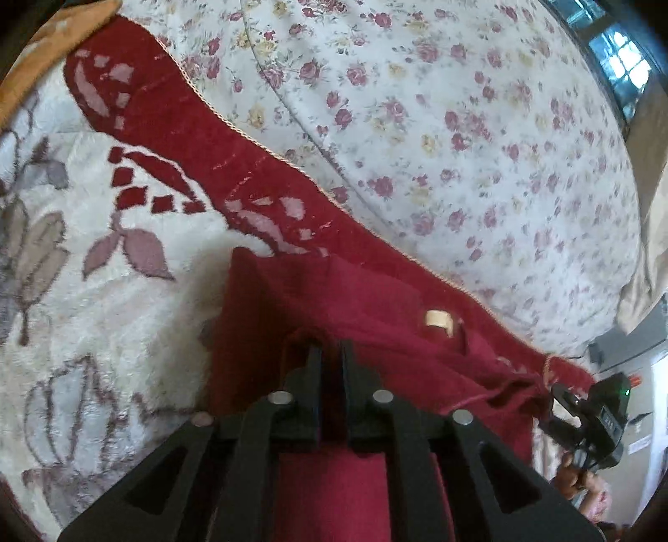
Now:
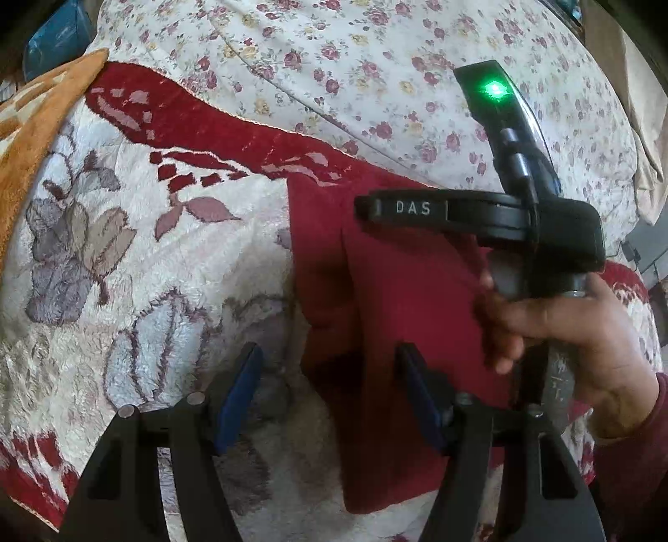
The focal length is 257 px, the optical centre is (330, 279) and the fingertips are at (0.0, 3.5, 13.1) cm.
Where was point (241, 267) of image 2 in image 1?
[156, 355]
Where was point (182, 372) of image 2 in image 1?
[90, 451]
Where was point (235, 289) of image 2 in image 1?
[145, 387]
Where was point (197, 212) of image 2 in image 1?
[132, 252]
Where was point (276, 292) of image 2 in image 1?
[186, 406]
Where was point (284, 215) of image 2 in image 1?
[218, 299]
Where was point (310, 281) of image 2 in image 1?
[228, 394]
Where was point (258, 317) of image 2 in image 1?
[164, 432]
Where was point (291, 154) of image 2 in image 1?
[265, 192]
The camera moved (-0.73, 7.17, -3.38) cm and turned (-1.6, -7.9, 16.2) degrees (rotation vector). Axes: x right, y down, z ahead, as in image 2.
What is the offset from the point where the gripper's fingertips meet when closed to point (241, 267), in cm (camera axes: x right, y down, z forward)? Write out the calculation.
Same point in image 1: (156, 355)
Lens distortion: too large to triangulate
Depth ≈ 16.2 cm
Right of the camera ≈ -5.9 cm
Down from the camera ≈ -0.8 cm
Offset = (right, down, depth) − fingertips = (-5.9, -0.8, 16.2) − (0.0, 3.5, 13.1) = (-5.9, -4.3, 3.1) cm
Between the fingers? no
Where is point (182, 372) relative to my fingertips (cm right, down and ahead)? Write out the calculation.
Same point in image 1: (90, 451)
Lens distortion: too large to triangulate
Depth ≈ 11.8 cm
Right of the camera ≈ -8.1 cm
Down from the camera ≈ 5.1 cm
Offset = (right, down, depth) − fingertips = (-8.1, 5.1, 11.8) − (0.0, 3.5, 13.1) = (-8.1, 1.6, -1.3) cm
Between the fingers? no
